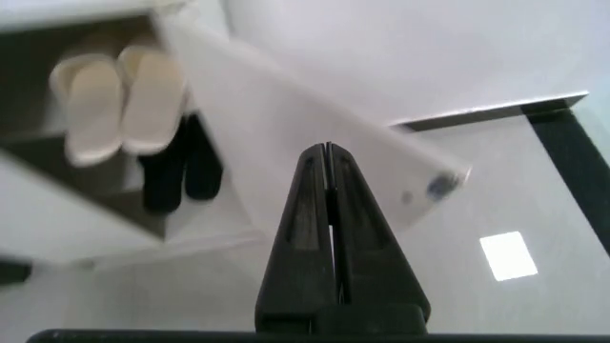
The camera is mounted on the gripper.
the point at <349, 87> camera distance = 69.1 centimetres
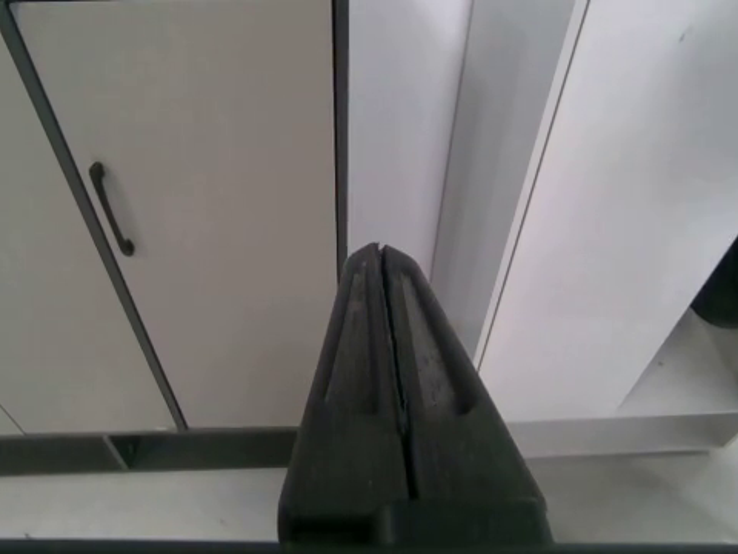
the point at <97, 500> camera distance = 81.8 centimetres
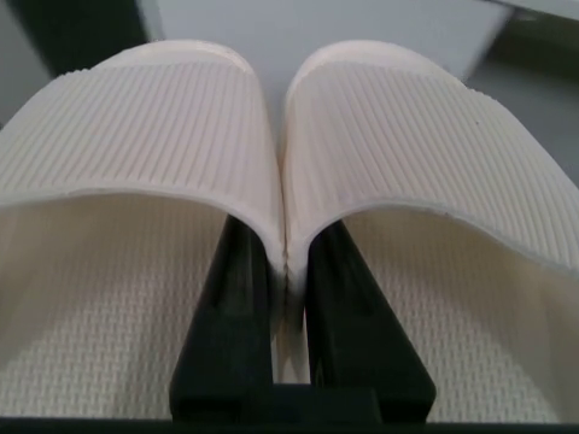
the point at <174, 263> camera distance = 20.7 centimetres
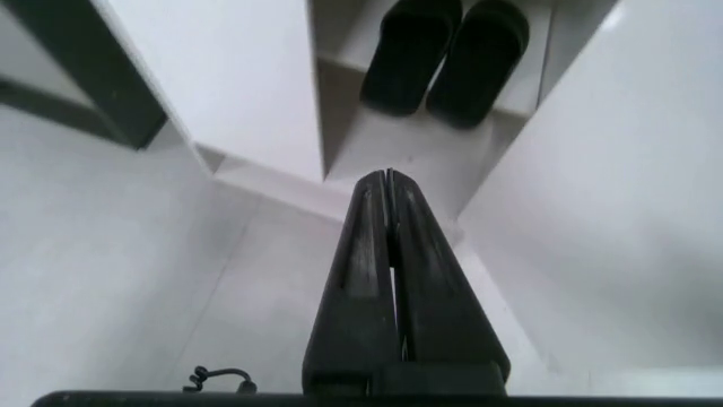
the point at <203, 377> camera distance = 67.3 centimetres
